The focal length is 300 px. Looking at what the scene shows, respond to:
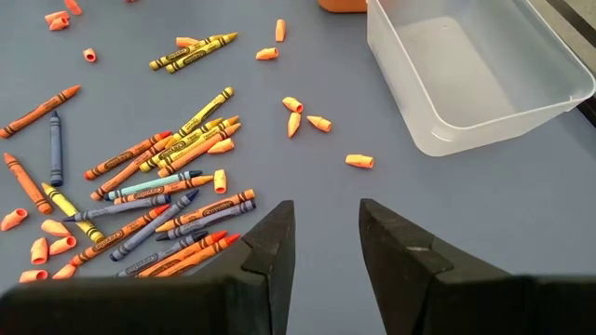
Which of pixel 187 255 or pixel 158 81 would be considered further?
pixel 158 81

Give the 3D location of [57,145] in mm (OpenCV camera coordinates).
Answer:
(-245, -23, 308)

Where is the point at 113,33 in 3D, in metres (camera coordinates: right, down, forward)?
(-0.229, -0.167, 0.375)

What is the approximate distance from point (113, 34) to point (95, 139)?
0.493ft

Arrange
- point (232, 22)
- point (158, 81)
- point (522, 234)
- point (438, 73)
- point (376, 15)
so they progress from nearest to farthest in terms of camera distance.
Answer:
point (522, 234) < point (376, 15) < point (438, 73) < point (158, 81) < point (232, 22)

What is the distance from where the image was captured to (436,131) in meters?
0.239

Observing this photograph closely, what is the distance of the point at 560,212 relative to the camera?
25.3cm

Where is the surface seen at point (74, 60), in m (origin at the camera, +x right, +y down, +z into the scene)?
(-0.266, -0.128, 0.361)

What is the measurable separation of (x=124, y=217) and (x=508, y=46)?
0.399m

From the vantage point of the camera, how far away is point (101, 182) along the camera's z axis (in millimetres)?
293

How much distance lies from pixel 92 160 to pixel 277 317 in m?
0.307

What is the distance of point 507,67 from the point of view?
0.978 ft

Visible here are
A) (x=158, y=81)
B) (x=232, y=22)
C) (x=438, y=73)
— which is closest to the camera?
(x=438, y=73)

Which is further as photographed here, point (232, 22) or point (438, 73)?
point (232, 22)

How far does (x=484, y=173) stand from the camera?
0.271 m

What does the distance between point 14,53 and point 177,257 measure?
0.349 m

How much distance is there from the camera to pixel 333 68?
33.1 cm

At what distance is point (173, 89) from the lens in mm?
333

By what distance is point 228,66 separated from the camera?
0.342 meters

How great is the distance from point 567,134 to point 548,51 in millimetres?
83

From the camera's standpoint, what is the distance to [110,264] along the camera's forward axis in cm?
26.0

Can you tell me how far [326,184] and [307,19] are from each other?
21.3 centimetres

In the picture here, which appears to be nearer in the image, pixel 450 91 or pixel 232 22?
pixel 450 91
